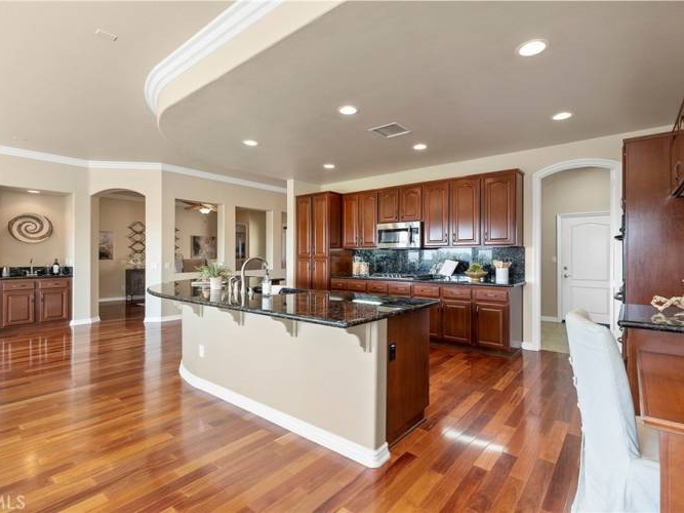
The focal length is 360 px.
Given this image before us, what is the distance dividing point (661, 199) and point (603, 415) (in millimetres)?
2261

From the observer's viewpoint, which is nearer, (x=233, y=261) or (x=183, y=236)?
(x=233, y=261)

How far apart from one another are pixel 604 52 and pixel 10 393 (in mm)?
5419

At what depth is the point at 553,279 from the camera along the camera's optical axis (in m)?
6.54

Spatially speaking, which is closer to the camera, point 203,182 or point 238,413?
point 238,413

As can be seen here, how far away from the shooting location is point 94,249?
6.71 metres

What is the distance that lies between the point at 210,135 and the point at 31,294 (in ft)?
15.1

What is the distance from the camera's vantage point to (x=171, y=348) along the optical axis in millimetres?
4825

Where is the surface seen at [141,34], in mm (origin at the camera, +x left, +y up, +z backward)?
(1438, 1596, -2638)

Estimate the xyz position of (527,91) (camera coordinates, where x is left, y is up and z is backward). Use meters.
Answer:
(-1.53, 1.36, -2.89)

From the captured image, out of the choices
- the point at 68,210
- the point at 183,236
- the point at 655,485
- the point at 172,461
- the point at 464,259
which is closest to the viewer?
the point at 655,485

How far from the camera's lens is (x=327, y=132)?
3.93m

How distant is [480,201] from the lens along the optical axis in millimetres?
4718

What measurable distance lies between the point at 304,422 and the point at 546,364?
294cm

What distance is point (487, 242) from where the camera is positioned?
464 cm

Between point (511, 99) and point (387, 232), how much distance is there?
2869 mm

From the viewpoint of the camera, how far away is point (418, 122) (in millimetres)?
3592

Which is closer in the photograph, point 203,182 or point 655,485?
point 655,485

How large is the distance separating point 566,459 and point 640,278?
1.55 meters

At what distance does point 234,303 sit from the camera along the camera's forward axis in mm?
2578

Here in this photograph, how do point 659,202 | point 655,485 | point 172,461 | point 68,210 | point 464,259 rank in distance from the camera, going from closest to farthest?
1. point 655,485
2. point 172,461
3. point 659,202
4. point 464,259
5. point 68,210

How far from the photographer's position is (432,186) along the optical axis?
203 inches

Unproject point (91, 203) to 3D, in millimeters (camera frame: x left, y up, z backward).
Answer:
(4397, 933, -6512)
